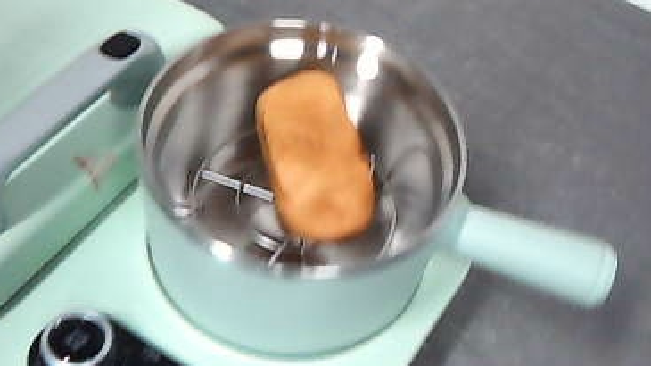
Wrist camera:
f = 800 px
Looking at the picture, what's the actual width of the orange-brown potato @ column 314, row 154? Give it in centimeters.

Around 4.6 centimeters, I'd say.

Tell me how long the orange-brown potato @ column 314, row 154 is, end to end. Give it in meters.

Looks like 0.087 meters.

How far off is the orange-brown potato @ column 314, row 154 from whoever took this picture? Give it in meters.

It's 0.373 meters away.

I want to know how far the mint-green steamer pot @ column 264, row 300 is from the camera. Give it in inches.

That's 14.1 inches.

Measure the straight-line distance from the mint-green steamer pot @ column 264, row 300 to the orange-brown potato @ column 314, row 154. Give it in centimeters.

It's about 7.2 centimeters.

